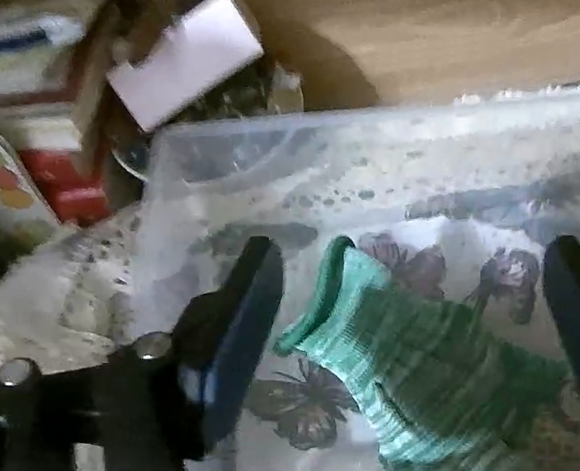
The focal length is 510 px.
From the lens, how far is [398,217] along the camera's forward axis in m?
0.26

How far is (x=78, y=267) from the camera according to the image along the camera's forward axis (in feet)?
0.66

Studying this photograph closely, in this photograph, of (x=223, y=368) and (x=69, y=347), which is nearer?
(x=223, y=368)

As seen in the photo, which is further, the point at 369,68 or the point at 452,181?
the point at 369,68

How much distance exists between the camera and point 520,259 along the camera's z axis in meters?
0.23

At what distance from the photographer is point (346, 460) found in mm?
191

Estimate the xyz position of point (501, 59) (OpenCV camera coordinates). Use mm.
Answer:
(151, -125, 325)

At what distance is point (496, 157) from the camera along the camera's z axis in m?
0.27

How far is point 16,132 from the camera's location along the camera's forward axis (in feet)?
0.64

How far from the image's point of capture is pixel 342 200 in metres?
0.26

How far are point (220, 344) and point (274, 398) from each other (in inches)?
5.08

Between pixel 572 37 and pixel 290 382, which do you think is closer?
pixel 290 382

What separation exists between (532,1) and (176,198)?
0.27m

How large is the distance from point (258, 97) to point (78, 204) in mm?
108

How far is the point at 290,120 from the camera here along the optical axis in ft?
0.65

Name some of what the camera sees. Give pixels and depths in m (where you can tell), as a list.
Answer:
- green knitted sock [440,393]: 0.169 m
- clear plastic bin [217,154]

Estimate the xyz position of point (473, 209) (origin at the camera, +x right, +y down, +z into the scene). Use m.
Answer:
(0.095, -0.012, 0.252)

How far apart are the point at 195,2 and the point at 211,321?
0.17 m
